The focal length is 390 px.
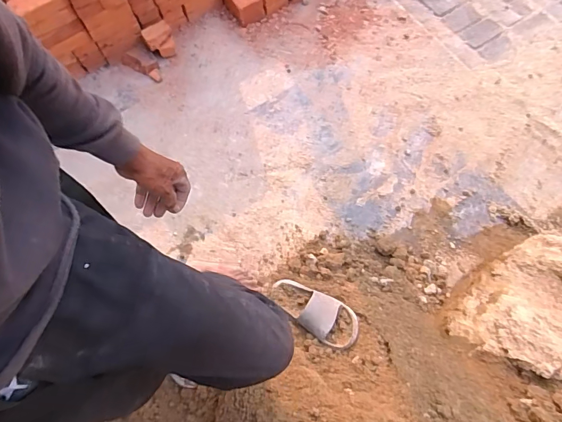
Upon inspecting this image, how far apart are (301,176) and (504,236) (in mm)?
633

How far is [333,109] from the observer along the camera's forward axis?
4.475 ft

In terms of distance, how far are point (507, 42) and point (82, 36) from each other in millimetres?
1484

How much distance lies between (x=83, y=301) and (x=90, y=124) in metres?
0.203

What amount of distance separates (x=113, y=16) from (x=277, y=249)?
919 mm

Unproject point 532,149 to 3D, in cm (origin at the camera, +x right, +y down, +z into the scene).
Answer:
(81.4, -19.7, 127.7)

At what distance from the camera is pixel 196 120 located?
1.361 m

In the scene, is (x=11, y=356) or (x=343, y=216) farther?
(x=343, y=216)

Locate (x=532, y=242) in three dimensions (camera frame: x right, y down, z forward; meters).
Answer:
(0.647, 0.081, 1.013)

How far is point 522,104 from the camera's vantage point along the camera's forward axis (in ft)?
4.401

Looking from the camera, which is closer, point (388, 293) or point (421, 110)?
point (388, 293)

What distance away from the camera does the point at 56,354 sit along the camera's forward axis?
0.358 meters

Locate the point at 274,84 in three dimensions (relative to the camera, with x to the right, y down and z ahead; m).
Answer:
(-0.024, -0.450, 1.412)

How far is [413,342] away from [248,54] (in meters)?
1.121

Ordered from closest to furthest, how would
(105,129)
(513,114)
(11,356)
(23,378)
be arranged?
(11,356) → (23,378) → (105,129) → (513,114)

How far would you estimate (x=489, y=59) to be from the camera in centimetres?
140.7

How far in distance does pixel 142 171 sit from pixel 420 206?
927mm

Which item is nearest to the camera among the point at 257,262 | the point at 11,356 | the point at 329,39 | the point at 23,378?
the point at 11,356

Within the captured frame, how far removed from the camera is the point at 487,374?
0.810 meters

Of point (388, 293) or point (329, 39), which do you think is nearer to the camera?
point (388, 293)

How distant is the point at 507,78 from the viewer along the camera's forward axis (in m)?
1.380

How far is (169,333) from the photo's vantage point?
43.9 centimetres

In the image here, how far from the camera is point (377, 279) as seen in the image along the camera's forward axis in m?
1.103
